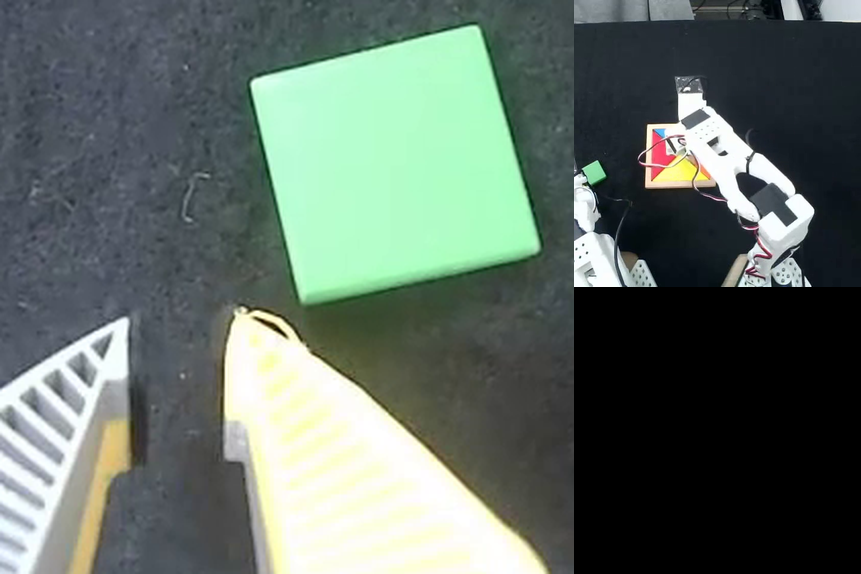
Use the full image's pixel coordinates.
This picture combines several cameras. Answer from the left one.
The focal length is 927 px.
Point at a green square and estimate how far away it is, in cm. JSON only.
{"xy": [393, 160], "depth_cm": 13.6}
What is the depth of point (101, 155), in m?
0.151
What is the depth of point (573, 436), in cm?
13.4
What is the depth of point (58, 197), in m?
0.151
